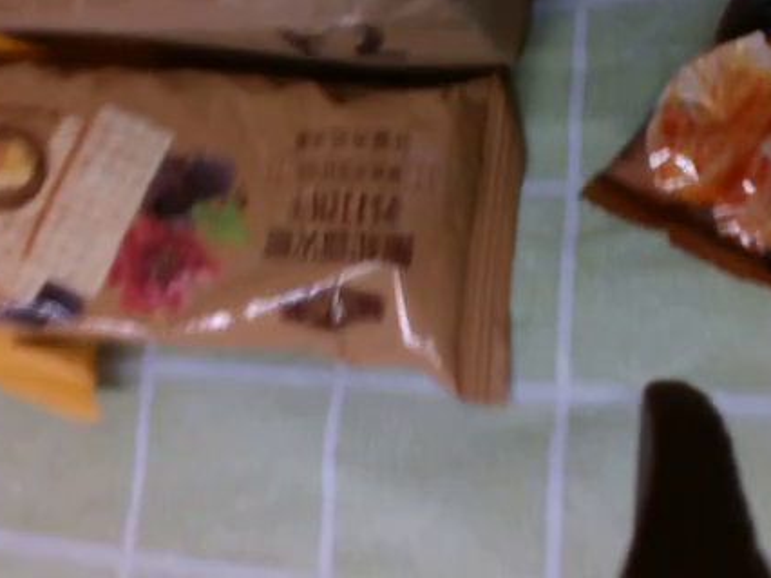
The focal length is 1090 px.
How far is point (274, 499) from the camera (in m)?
0.23
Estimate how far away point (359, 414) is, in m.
0.23
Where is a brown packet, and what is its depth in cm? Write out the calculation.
Position in the image: (114, 202)
Endpoints: (192, 342), (208, 71)
Size in pixels = sqrt((208 - 192)**2 + (342 - 71)**2) = 271 px
Real size ~ 5.5 cm
Distance from the camera = focal length * real size / size in pixels = 1090 * 5.5 / 271 = 22.1 cm
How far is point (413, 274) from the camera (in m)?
0.21
